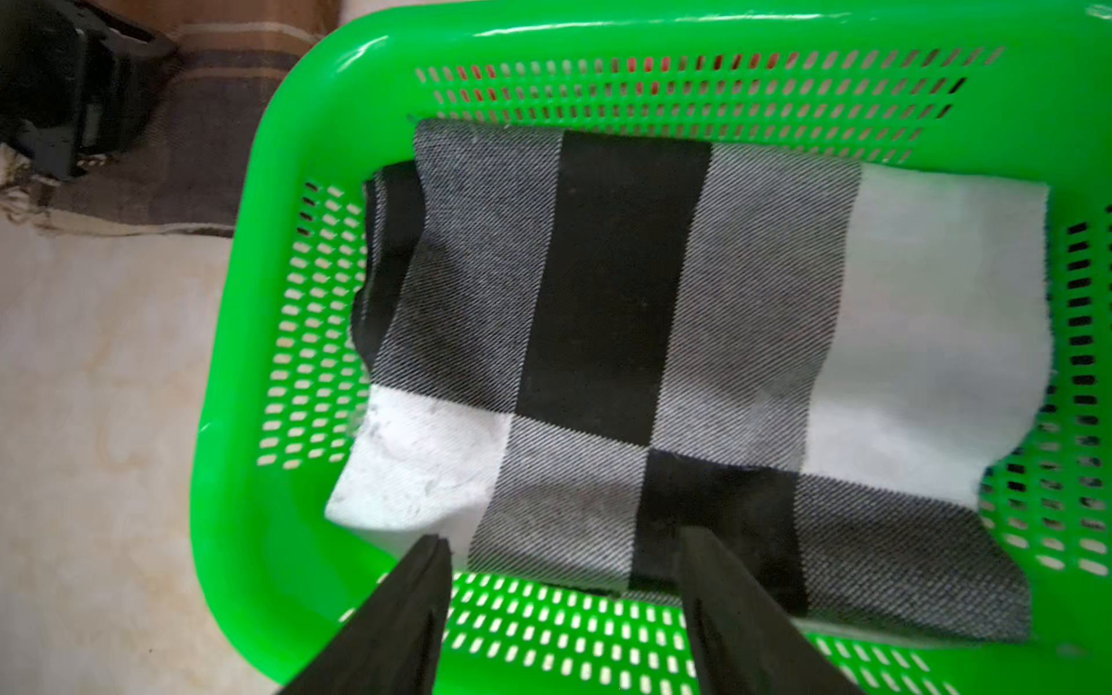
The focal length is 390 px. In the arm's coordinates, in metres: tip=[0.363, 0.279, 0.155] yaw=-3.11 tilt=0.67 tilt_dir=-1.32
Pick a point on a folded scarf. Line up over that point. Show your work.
Folded scarf: pixel (662, 336)
Spot straight below the gripper: (592, 493)
Error right in the image ≈ 0.037 m
Error up in the image ≈ 0.076 m
Image right, in the arm's axes = (cos(yaw), sin(yaw)) = (cos(-3.11), sin(-3.11)) = (-1.000, -0.032)
Image up, in the arm's axes = (-sin(yaw), cos(yaw)) = (0.032, -1.000)
Move = error right × image right + error up × image up = 0.037 × (-1.000, -0.032) + 0.076 × (0.032, -1.000) = (-0.035, -0.077) m
Goal = tip + move = (0.363, 0.279) + (-0.035, -0.077) = (0.328, 0.202) m
Length of the move = √((-0.035)² + (-0.077)²) = 0.085 m
Lined up already (within 0.02 m)? 0.085 ≥ 0.02, so no
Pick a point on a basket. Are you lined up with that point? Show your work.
Basket: pixel (252, 300)
Spot straight below the gripper: (592, 493)
Error right in the image ≈ -0.150 m
Error up in the image ≈ 0.083 m
Image right, in the arm's axes = (cos(yaw), sin(yaw)) = (cos(-3.11), sin(-3.11)) = (-1.000, -0.032)
Image up, in the arm's axes = (-sin(yaw), cos(yaw)) = (0.032, -1.000)
Move = error right × image right + error up × image up = -0.150 × (-1.000, -0.032) + 0.083 × (0.032, -1.000) = (0.153, -0.078) m
Goal = tip + move = (0.363, 0.279) + (0.153, -0.078) = (0.516, 0.201) m
Length of the move = √(0.153² + (-0.078)²) = 0.172 m
Lined up (within 0.02 m)? 0.172 ≥ 0.02, so no
